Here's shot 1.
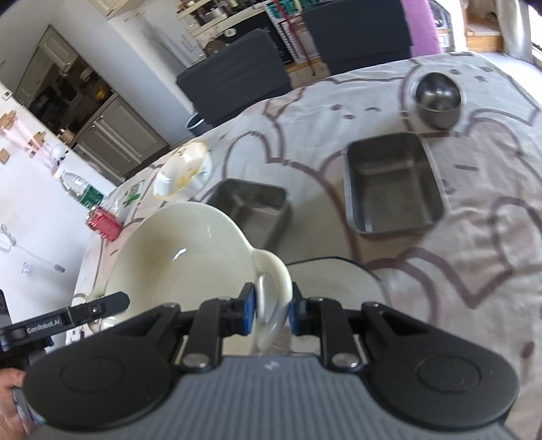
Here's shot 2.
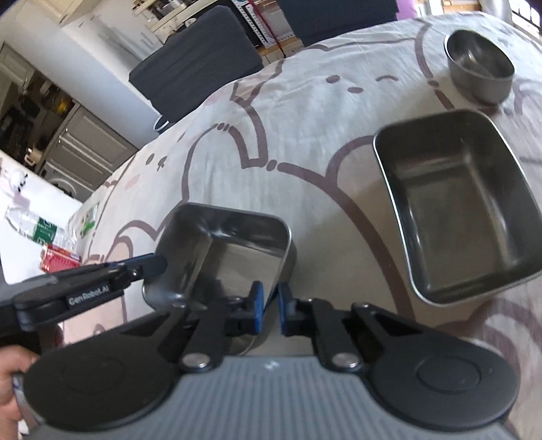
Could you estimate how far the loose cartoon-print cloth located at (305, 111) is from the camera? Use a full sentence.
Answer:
Along the camera's viewing axis, the loose cartoon-print cloth located at (305, 111) is 11.0 inches out.
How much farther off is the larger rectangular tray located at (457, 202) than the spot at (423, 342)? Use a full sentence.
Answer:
The larger rectangular tray located at (457, 202) is farther from the camera than the spot at (423, 342) by 4.1 inches.
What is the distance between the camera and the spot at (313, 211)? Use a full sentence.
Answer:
The spot at (313, 211) is at a depth of 8.7 inches.
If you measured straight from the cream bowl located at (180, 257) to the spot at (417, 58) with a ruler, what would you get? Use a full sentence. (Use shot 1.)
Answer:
The real-world distance between the cream bowl located at (180, 257) and the spot at (417, 58) is approximately 23.5 inches.
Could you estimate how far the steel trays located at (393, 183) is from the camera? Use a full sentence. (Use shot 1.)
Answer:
In camera coordinates, the steel trays located at (393, 183) has a depth of 11.6 inches.
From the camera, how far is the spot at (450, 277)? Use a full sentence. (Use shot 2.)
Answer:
The spot at (450, 277) appears at a camera distance of 5.7 inches.
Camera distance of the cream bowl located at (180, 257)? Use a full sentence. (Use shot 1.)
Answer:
The camera sees the cream bowl located at (180, 257) at a depth of 8.0 inches.
